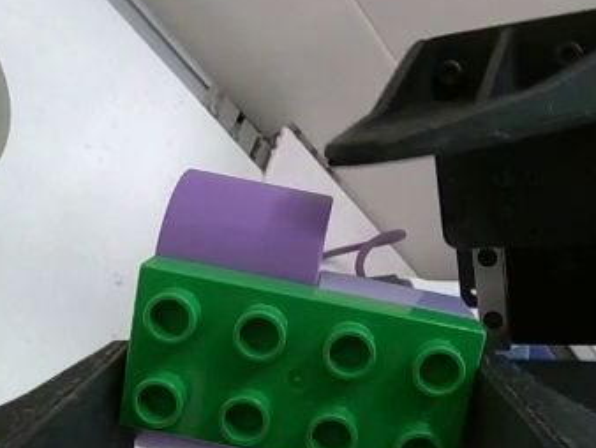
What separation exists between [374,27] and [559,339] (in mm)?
497

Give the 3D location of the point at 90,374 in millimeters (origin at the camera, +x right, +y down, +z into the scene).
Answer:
(-36, 27, 121)

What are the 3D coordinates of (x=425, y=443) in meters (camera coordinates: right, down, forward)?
(0.024, 0.041, 0.124)

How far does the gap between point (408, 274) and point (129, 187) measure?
41.1 centimetres

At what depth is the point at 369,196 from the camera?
78.4 centimetres

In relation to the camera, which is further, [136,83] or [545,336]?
[136,83]

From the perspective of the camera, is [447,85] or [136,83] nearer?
[447,85]

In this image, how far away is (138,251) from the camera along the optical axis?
1.656 ft

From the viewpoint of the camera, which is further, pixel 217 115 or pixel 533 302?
pixel 217 115

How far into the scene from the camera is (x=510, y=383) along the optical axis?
4.38 inches

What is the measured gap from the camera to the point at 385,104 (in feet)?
0.529

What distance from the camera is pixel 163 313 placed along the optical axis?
126 mm

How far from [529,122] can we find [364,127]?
34 millimetres

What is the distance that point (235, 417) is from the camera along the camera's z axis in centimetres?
12.7

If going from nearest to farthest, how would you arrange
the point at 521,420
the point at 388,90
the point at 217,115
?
1. the point at 521,420
2. the point at 388,90
3. the point at 217,115

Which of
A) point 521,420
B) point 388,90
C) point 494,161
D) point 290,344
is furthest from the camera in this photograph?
point 494,161

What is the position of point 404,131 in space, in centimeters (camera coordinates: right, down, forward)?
(2.0, -1.7, 13.2)

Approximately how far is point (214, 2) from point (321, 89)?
0.430 feet

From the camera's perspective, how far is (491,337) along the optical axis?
0.689 feet

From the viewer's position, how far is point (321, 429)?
0.412 ft

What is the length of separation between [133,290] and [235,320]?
37.6 cm

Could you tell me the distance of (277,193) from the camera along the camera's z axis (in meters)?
0.144

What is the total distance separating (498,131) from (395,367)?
52 millimetres
